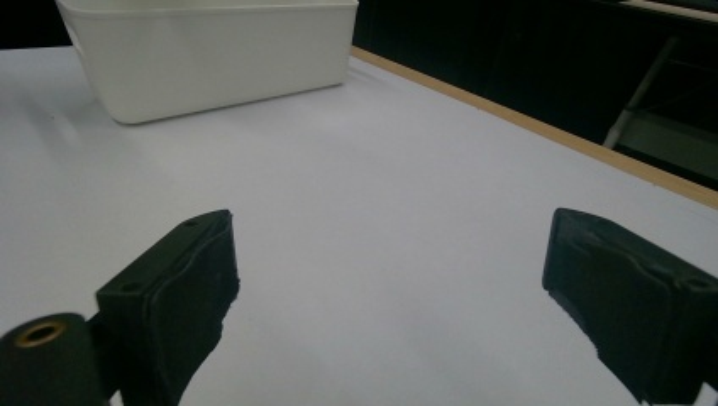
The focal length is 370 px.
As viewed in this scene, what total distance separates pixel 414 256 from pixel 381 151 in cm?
13.4

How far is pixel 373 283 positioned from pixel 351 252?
27mm

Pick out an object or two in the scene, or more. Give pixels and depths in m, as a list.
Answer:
- bin (210, 51): 0.331 m

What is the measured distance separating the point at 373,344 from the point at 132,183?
206 millimetres

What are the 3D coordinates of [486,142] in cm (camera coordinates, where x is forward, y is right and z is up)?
(38.3, 13.4, 6.2)

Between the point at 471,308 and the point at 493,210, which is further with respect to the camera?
the point at 493,210

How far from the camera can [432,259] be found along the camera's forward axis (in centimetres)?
23.8

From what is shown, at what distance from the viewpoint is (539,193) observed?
315mm

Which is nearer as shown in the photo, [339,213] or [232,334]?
[232,334]

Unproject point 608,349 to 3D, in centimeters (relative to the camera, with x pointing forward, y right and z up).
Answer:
(7.5, 5.1, -3.0)

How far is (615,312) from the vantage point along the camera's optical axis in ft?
0.241

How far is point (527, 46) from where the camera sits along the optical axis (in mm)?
1503

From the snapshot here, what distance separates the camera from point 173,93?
1.089 feet

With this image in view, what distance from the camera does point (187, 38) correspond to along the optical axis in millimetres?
313

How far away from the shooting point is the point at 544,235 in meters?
0.270

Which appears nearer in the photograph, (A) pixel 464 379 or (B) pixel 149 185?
(A) pixel 464 379

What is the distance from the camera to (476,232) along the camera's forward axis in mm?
265

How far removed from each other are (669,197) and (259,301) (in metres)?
0.371
